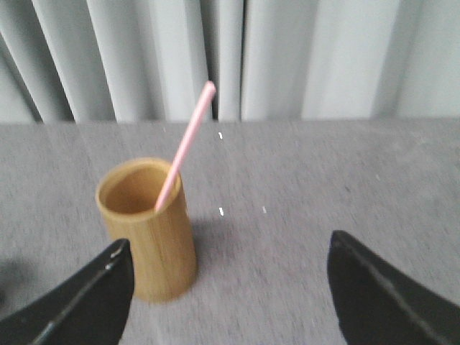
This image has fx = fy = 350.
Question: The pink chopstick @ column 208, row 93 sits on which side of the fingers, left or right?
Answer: left

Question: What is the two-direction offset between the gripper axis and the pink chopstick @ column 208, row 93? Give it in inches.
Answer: Left by 0.8 inches and up by 0.9 inches.

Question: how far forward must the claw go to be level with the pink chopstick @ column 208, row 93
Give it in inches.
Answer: About 8.0 inches.

